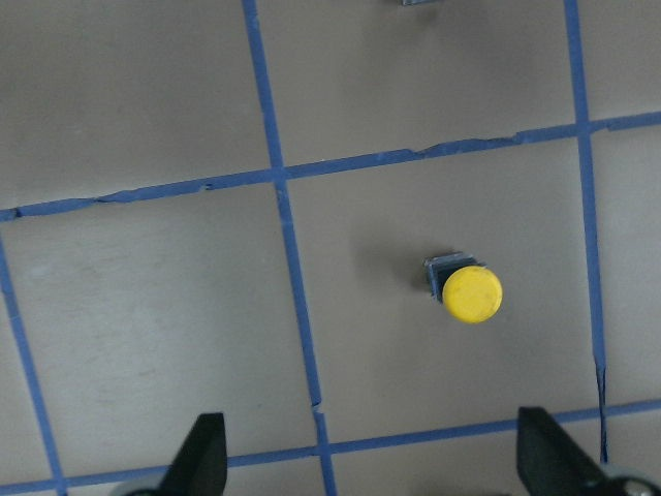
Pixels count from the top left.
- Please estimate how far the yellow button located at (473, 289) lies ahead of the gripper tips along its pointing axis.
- ~156 mm
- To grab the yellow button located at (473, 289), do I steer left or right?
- Right
